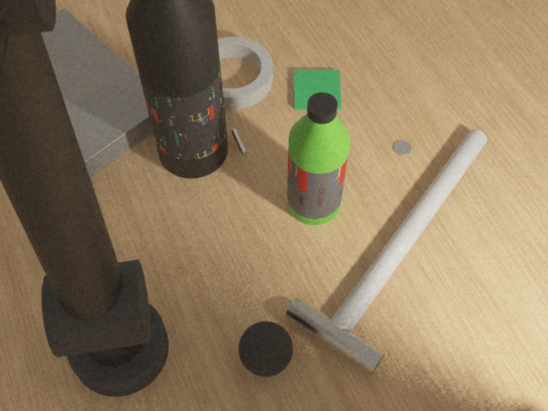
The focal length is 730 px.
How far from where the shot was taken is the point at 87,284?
0.599 metres

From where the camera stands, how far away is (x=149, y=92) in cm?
77.0

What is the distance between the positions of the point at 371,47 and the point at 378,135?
151 millimetres

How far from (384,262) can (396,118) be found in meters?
0.224

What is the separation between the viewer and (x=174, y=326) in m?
0.792

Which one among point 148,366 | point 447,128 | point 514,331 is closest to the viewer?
point 148,366

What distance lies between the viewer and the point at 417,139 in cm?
92.1

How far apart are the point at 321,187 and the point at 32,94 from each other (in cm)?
39.5

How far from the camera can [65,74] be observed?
93.3 centimetres

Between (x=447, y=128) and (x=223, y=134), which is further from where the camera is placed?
(x=447, y=128)

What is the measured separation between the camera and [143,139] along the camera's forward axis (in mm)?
921

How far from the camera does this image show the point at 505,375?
76.4 centimetres

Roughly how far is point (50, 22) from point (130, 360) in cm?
41.5

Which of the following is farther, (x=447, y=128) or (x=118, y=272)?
(x=447, y=128)

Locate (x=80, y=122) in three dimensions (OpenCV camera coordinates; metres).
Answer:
(-0.238, -0.102, 0.893)

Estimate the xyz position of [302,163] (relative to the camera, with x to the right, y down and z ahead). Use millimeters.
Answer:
(30, -44, 755)

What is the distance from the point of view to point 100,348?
66.6 centimetres

